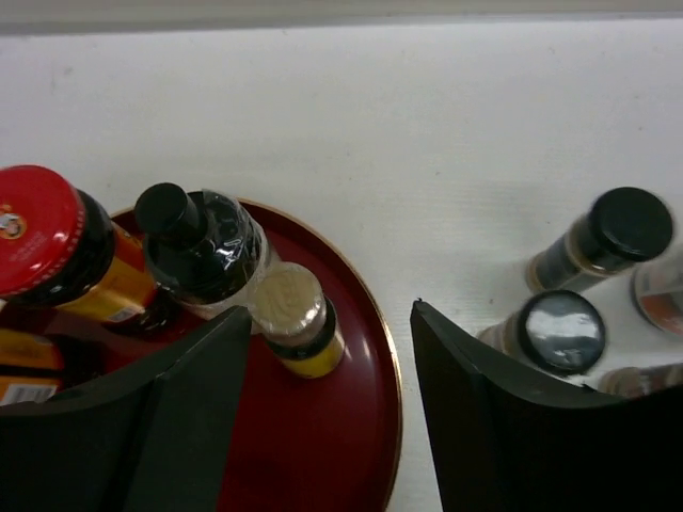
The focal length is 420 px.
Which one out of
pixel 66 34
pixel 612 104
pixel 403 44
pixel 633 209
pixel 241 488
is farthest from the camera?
pixel 66 34

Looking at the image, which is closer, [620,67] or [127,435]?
[127,435]

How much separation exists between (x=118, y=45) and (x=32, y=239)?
0.32 metres

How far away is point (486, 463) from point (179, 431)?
0.199 feet

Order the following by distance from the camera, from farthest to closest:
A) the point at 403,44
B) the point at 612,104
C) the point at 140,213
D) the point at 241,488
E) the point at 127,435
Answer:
1. the point at 403,44
2. the point at 612,104
3. the point at 241,488
4. the point at 140,213
5. the point at 127,435

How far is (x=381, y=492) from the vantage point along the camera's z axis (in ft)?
0.82

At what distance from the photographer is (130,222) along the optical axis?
324mm

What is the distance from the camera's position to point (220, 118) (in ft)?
1.23

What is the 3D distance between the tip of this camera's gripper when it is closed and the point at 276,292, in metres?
0.02

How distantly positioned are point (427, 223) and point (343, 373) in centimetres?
13.2

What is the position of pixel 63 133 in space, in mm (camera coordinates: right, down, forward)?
(-258, -116, 382)

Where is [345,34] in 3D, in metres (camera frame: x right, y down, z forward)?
(0.002, -0.215, 0.398)

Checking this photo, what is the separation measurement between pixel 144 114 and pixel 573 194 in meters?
0.38

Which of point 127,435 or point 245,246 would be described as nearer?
point 127,435

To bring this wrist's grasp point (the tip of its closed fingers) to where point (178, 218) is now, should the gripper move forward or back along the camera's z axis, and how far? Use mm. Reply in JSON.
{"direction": "forward", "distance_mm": 31}

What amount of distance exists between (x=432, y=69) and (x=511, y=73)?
0.229 feet

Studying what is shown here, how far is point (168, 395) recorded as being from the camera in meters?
0.08

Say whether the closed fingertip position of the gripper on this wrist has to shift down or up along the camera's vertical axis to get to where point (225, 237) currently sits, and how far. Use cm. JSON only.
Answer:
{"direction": "up", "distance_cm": 3.0}

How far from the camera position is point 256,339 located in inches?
12.00

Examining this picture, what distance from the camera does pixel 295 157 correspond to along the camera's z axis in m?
0.36

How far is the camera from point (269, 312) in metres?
0.15

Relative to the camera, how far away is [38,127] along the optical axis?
0.39 m

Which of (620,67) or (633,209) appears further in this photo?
(620,67)

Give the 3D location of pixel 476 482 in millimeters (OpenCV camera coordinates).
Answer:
(25, 42, 78)

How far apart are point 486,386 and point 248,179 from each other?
12.17 inches

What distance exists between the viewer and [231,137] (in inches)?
14.50

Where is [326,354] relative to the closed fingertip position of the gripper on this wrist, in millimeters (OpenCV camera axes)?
(-4, 31, 75)
